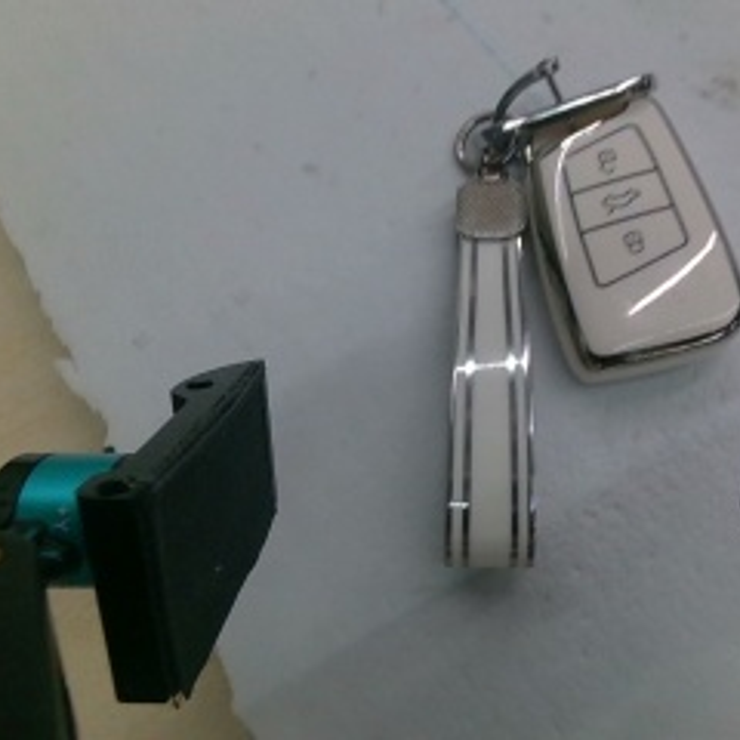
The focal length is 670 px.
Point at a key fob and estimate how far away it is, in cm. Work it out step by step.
Location: (636, 260)
Opposite edges: (543, 276), (709, 209)
Size in the image = √((709 - 543)² + (276 - 209)²) = 179 px
Physical size ≈ 4.0 cm
Depth = focal length · physical size / size in the image = 670 · 4.0 / 179 = 15.0 cm
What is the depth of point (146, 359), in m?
0.164
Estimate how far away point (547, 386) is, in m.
0.157
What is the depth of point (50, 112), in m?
0.189
